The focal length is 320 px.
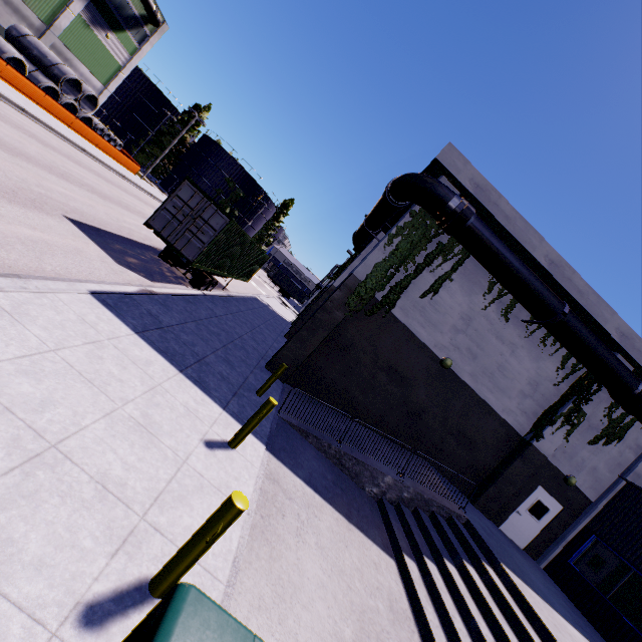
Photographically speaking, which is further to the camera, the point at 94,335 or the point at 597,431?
the point at 597,431

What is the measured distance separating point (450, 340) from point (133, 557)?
12272 mm

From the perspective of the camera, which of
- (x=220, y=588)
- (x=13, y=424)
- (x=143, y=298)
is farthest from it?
(x=143, y=298)

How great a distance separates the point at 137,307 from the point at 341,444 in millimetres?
6824

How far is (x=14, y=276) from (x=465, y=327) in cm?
1355

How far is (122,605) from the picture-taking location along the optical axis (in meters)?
2.81

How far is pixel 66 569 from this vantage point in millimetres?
2721

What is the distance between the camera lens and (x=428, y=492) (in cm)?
1019

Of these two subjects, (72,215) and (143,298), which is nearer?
(143,298)

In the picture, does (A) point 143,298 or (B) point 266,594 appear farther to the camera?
(A) point 143,298

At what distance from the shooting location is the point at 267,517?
5.32 m

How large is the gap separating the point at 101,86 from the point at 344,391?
44787 millimetres

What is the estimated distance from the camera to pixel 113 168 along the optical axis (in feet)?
87.9

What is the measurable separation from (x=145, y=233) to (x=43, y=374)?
15.2m

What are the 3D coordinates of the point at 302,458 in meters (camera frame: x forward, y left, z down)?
(8.23, 0.48, 3.53)

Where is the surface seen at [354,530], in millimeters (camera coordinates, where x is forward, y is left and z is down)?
(7234, -757, 4714)

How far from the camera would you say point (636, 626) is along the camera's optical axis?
1034 cm

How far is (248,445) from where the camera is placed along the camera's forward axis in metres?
6.64

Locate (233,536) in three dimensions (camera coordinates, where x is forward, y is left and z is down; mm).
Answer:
(4383, 1198, 2938)

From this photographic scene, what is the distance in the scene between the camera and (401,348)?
1300 centimetres

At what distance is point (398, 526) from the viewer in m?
8.77

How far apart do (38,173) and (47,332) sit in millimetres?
10776

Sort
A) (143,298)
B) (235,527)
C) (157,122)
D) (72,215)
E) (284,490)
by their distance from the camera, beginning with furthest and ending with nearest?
(157,122), (72,215), (143,298), (284,490), (235,527)
